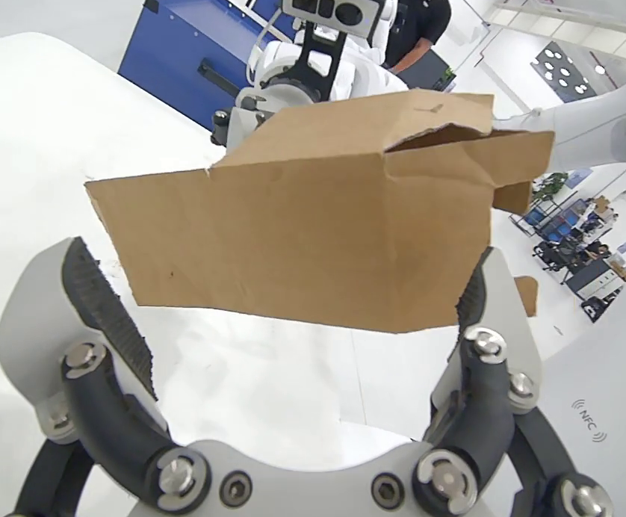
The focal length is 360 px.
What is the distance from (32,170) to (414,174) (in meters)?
0.419

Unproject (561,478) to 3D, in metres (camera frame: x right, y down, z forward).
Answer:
(0.048, 0.043, 0.068)

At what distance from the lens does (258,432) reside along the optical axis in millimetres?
331

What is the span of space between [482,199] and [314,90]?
21.9cm

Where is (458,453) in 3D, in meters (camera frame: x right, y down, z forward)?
(0.026, 0.034, 0.063)

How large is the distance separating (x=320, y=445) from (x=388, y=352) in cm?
158.1

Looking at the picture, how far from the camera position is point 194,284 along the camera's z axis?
0.612ft

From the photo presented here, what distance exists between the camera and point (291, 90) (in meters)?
0.271

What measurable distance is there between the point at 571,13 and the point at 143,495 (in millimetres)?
7876

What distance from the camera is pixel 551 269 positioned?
543.3 cm

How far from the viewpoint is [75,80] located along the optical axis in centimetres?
52.0

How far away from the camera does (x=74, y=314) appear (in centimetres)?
7.5

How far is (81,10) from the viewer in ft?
7.355

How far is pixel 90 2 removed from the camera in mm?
2412

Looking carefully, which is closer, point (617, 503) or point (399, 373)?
point (617, 503)

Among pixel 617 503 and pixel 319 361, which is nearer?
pixel 617 503

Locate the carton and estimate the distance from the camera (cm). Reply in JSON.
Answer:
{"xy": [308, 227], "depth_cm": 14.6}

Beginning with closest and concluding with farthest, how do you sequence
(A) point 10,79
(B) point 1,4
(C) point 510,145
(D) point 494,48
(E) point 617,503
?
(C) point 510,145
(E) point 617,503
(A) point 10,79
(B) point 1,4
(D) point 494,48
